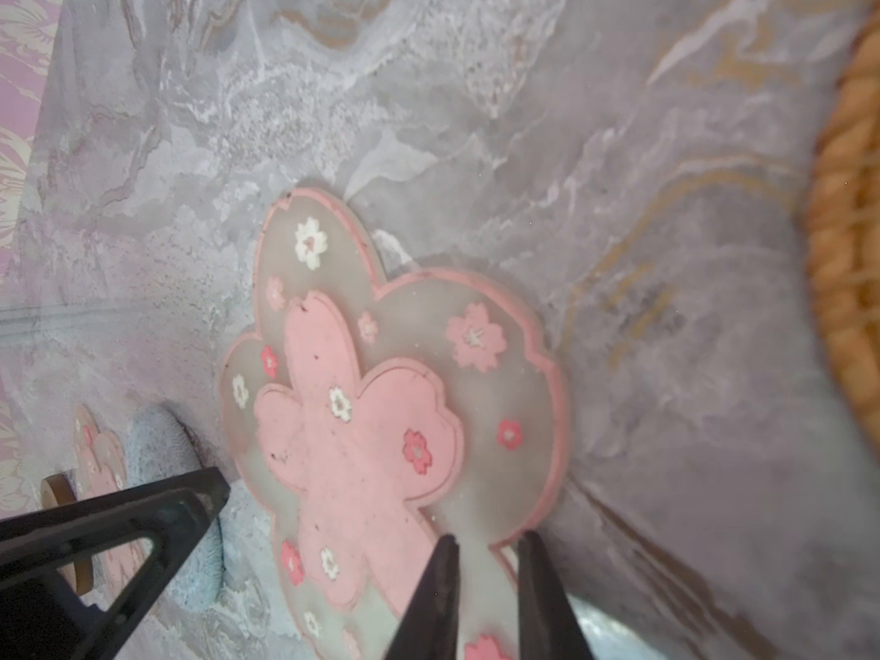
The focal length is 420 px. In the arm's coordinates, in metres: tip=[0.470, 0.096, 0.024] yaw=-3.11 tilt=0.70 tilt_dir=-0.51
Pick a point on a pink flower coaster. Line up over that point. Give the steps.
Pink flower coaster: at (393, 391)
Where the gripper would land: (497, 542)
Error right in the image ~ -0.032 m
Error up in the image ~ 0.029 m
Image right, in the arm's axes = (cos(yaw), sin(yaw)) = (cos(-3.11), sin(-3.11)) = (-1.000, -0.032)
Image up, in the arm's axes = (-sin(yaw), cos(yaw)) = (0.032, -1.000)
Move = error right * image right + error up * image up = -0.032 * (-1.000, -0.032) + 0.029 * (0.032, -1.000) = (0.033, -0.028) m
New position = tip + move = (0.470, 0.096) + (0.033, -0.028) = (0.503, 0.068) m
Distance to move = sqrt(0.033**2 + (-0.028)**2) = 0.043 m
Lined up before the move (within 0.02 m)? 0.043 >= 0.02, so no
